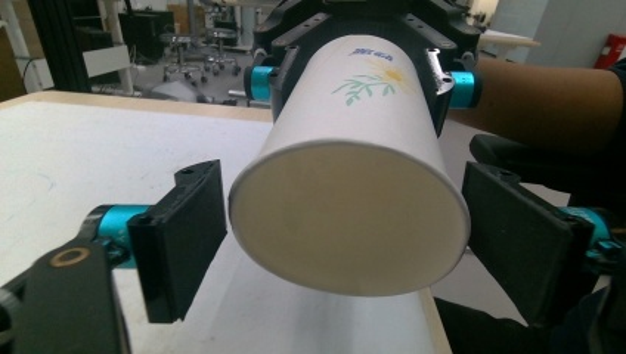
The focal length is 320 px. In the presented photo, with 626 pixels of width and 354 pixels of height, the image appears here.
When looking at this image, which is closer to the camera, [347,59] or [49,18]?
[347,59]

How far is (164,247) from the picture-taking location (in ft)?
0.231

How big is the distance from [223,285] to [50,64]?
1.308 meters

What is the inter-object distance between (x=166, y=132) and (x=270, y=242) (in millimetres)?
353

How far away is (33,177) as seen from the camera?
11.45 inches

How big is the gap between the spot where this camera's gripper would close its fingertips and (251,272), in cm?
12.5

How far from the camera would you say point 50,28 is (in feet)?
3.414

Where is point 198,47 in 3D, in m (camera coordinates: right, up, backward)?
(-1.270, 1.428, -3.534)

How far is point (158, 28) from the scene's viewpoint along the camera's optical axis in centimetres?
319.4

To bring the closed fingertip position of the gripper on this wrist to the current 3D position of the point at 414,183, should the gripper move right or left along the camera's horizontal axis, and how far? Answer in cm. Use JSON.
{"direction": "right", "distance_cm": 1.8}

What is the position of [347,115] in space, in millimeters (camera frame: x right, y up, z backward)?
(10, 17, -92)

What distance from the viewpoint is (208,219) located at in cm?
9.3

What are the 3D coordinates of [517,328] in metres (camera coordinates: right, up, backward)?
(0.202, -0.150, -0.314)

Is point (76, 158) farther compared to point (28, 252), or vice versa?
point (76, 158)

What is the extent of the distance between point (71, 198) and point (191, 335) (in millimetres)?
181

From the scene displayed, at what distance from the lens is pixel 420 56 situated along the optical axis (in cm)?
15.4

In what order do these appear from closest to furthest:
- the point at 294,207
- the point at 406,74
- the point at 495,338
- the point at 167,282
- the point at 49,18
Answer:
the point at 167,282, the point at 294,207, the point at 406,74, the point at 495,338, the point at 49,18

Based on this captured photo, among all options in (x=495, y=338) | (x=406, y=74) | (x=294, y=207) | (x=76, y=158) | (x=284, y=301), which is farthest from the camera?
(x=76, y=158)

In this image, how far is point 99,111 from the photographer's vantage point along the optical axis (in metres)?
0.447

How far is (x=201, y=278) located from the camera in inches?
3.49

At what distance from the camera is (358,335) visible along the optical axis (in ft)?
0.588

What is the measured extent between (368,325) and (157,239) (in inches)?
6.02

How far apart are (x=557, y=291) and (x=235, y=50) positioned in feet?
14.561

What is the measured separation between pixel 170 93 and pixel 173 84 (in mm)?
133

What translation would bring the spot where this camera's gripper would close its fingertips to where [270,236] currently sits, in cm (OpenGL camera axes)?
(-2.3, -1.2, 0.9)

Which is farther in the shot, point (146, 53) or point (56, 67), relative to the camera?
point (146, 53)

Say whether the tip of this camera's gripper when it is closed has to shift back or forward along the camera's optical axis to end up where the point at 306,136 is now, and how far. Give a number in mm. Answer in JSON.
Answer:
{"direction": "back", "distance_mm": 27}
